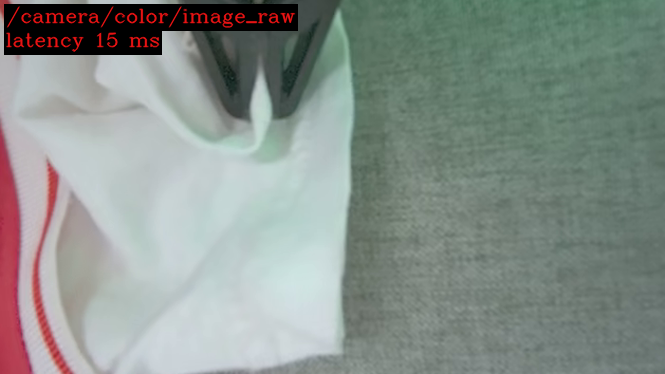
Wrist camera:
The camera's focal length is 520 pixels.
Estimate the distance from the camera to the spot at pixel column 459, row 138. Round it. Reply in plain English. The estimated depth of the spot at pixel column 459, row 138 from the camera is 11 centimetres.
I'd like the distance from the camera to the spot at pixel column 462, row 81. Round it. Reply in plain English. The spot at pixel column 462, row 81 has a depth from the camera of 11 centimetres.
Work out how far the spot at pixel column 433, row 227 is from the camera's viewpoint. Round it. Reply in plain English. The spot at pixel column 433, row 227 lies at roughly 11 centimetres from the camera.
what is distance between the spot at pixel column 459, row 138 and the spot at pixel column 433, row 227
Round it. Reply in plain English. The vector from the spot at pixel column 459, row 138 to the spot at pixel column 433, row 227 has a length of 2 centimetres.
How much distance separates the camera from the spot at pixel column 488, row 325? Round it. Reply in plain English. The depth at the spot at pixel column 488, row 325 is 11 centimetres.
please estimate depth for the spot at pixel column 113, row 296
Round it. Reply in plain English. From the viewpoint of this photo, the spot at pixel column 113, row 296 is 11 centimetres away.
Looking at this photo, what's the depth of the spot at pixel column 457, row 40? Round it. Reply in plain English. Measured from the camera, the spot at pixel column 457, row 40 is 10 centimetres away.
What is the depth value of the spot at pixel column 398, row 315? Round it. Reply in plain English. The camera is separated from the spot at pixel column 398, row 315 by 11 centimetres.
